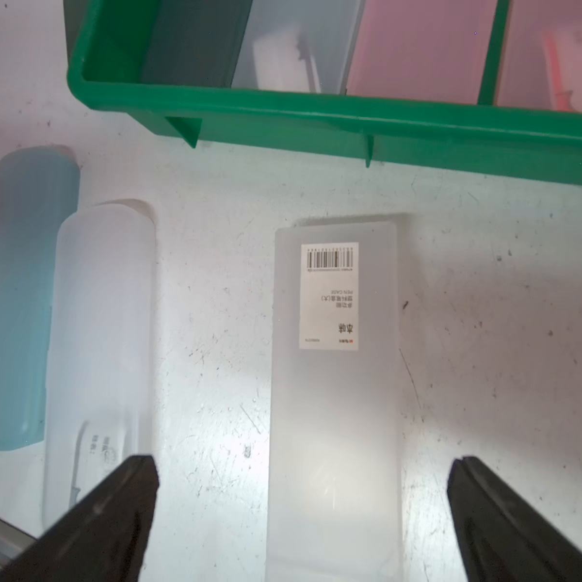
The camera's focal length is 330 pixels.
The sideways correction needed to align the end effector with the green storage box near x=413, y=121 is 0.044 m to the right.
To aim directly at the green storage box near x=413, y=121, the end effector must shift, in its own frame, up.
